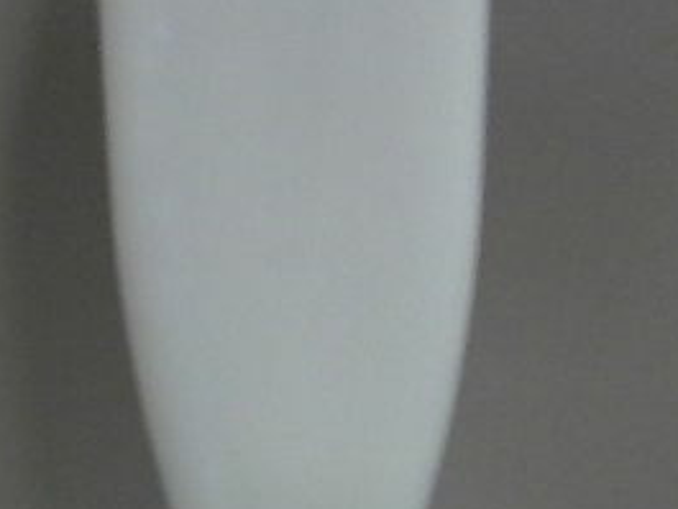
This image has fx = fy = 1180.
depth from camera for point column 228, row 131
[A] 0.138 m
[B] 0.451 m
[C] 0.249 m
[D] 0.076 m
[A] 0.138 m

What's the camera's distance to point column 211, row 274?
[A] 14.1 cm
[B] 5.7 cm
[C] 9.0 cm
[A] 14.1 cm

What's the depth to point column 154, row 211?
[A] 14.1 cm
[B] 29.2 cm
[A] 14.1 cm

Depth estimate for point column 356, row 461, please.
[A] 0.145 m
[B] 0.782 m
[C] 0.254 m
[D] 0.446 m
[A] 0.145 m

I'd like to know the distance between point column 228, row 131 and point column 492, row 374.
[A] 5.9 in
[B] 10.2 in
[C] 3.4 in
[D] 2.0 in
[A] 5.9 in

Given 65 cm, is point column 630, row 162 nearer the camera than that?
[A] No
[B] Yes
[B] Yes

